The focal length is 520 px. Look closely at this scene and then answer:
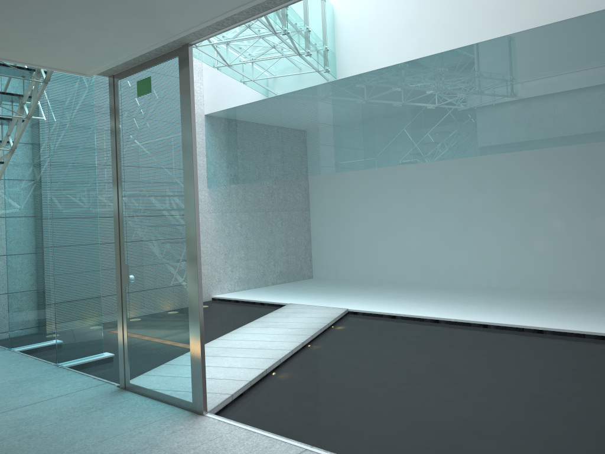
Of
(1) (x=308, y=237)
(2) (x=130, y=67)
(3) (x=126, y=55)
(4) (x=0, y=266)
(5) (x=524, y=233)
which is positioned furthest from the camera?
(1) (x=308, y=237)

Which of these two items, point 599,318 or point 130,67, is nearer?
point 130,67

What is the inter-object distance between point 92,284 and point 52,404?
2.69 feet

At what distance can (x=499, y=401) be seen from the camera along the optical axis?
9.94 feet

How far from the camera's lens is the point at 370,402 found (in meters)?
3.11

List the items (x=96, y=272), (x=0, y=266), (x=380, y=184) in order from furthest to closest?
(x=380, y=184) > (x=0, y=266) > (x=96, y=272)

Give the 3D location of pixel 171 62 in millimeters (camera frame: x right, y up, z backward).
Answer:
(-753, 842, -3012)

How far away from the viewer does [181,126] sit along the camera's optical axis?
296 cm

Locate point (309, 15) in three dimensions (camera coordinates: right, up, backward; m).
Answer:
(0.07, 1.91, -5.18)

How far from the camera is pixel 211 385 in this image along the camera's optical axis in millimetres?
3384

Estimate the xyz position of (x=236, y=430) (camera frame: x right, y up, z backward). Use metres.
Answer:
(-0.33, -1.11, -2.63)

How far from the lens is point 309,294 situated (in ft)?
24.2

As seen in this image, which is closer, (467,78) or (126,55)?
(126,55)

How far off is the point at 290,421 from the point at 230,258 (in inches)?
203

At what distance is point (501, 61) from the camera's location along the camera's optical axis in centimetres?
483

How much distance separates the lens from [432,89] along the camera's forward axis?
5289 mm

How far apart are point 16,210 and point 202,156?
3333 millimetres

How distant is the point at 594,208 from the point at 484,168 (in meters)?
1.47

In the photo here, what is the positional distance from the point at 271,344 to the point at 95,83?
8.08 ft

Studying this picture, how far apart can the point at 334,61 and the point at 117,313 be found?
383cm

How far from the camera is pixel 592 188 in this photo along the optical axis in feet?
21.0

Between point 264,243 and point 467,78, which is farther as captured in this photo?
point 264,243

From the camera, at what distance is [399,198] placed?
26.8 ft
